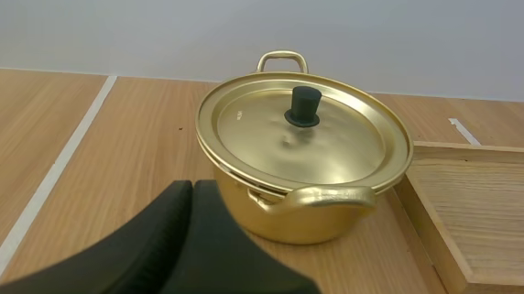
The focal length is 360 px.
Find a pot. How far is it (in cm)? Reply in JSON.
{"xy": [302, 147], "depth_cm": 26.1}
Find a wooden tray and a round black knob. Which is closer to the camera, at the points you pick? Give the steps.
Wooden tray: at (460, 192), depth ≈ 32.8 cm
Round black knob: at (302, 115), depth ≈ 27.7 cm
Comparison: 27.7 < 32.8
Closer: round black knob
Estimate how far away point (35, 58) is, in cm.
47.9
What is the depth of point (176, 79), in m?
0.497
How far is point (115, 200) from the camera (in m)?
0.301
